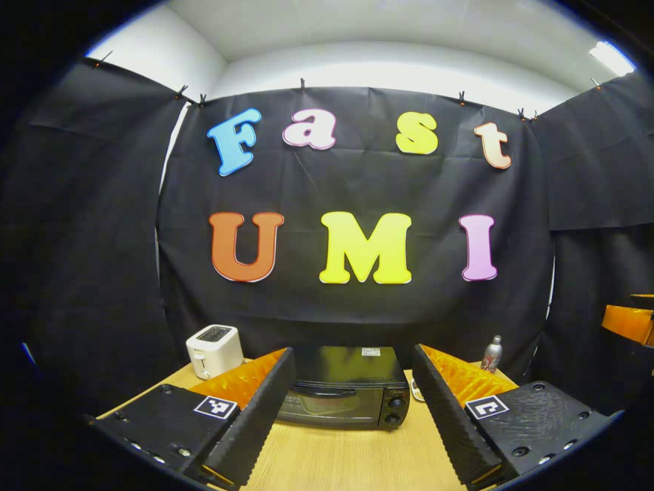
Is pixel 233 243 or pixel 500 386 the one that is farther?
pixel 233 243

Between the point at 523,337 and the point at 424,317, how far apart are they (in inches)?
19.74

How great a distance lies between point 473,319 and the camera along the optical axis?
0.75 meters

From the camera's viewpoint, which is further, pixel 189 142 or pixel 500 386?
pixel 189 142

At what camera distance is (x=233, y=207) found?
852 millimetres

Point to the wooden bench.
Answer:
(347, 464)

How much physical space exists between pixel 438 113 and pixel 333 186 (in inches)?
24.01

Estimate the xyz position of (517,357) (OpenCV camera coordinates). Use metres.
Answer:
(0.805, 0.563, 0.674)

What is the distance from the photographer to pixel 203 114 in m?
0.88

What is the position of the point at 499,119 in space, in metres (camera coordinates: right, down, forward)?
(0.771, -0.684, 0.741)

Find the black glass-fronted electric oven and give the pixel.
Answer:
(343, 397)

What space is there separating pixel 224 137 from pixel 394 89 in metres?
0.78

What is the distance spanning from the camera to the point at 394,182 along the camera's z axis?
2.660 ft

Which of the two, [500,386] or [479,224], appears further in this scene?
[479,224]

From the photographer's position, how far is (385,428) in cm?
34.8

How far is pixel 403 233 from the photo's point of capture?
2.633 ft

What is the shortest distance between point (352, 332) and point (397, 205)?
53.8 cm

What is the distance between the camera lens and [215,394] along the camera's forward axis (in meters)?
0.08

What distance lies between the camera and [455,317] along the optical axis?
2.502ft
